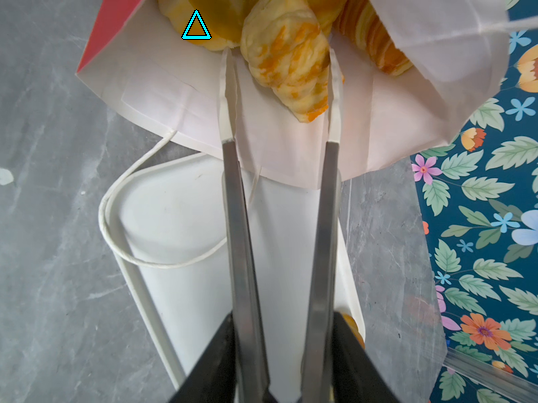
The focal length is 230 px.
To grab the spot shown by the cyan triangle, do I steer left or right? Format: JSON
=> {"estimate": "left"}
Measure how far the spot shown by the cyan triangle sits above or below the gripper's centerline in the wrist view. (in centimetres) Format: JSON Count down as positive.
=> {"down_cm": -11.5}
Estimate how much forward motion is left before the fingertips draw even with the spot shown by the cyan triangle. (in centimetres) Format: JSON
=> {"estimate_cm": 12.0}
